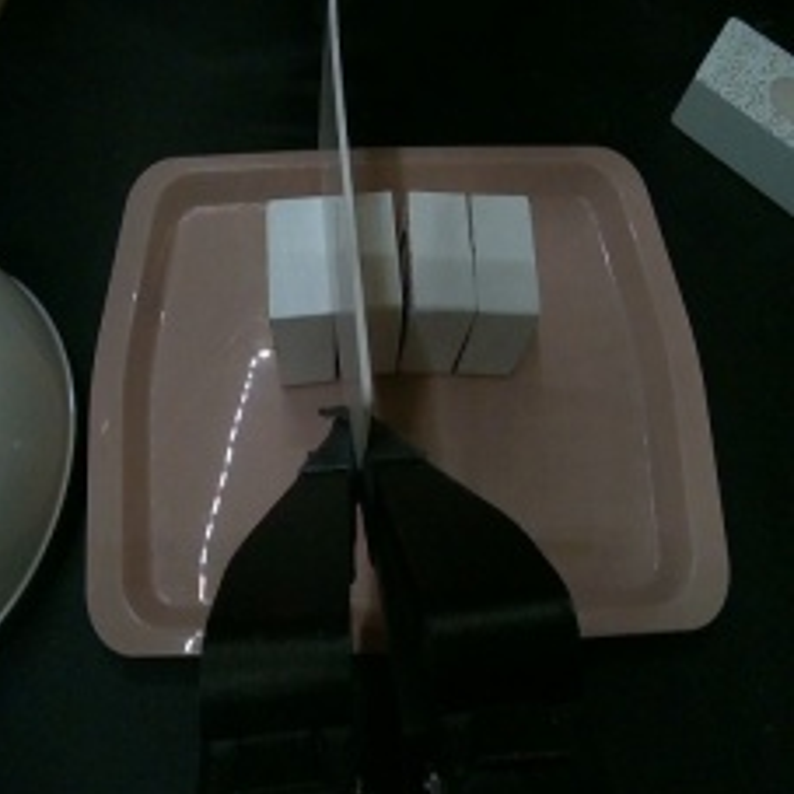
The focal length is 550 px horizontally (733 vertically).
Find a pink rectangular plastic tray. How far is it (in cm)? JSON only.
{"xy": [599, 442], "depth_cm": 19.9}
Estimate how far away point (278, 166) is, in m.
0.221
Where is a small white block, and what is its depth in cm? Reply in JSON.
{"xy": [505, 278], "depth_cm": 17.4}
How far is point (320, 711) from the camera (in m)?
0.072
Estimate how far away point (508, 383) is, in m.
0.204
